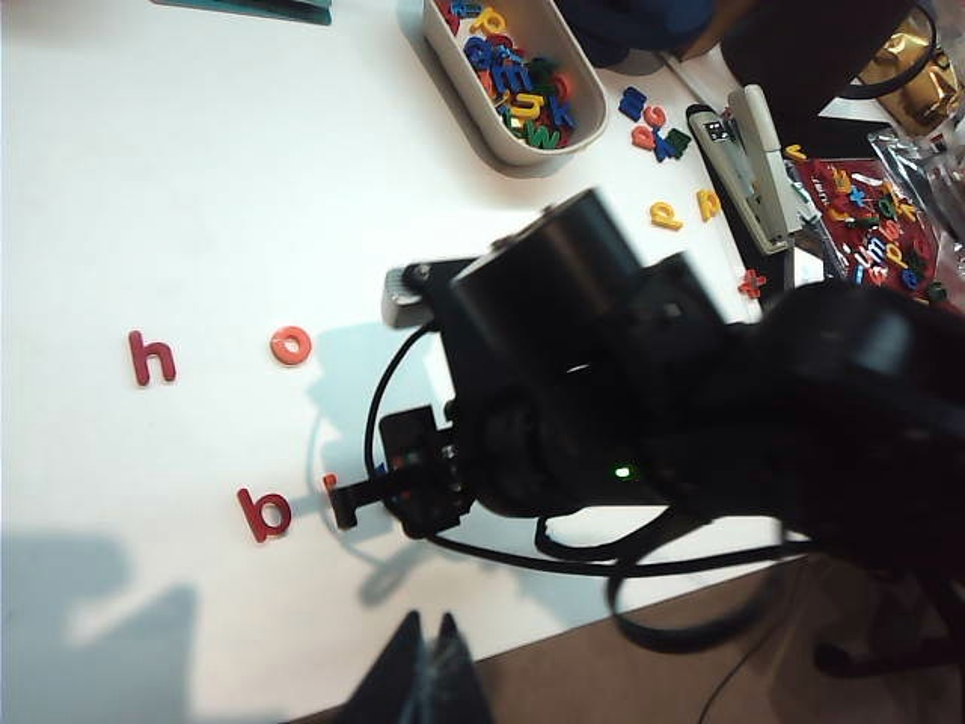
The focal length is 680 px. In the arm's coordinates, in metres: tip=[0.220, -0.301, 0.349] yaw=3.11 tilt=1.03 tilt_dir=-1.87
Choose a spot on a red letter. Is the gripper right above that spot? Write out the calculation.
Red letter: at (263, 528)
Where the gripper would land: (217, 688)
Offset right in the picture ≈ 0.007 m
Offset up in the picture ≈ 0.081 m
Picture right, in the arm's axes = (cos(yaw), sin(yaw)) = (cos(3.11), sin(3.11)) = (-1.000, 0.032)
Picture up, in the arm's axes = (-sin(yaw), cos(yaw)) = (-0.032, -1.000)
Move = offset right × picture right + offset up × picture up = 0.007 × (-1.000, 0.032) + 0.081 × (-0.032, -1.000) = (-0.010, -0.081) m
Goal = tip + move = (0.220, -0.301) + (-0.010, -0.081) = (0.210, -0.382) m
Distance to move = √((-0.010)² + (-0.081)²) = 0.082 m
Lined up (within 0.02 m)? 0.082 ≥ 0.02, so no
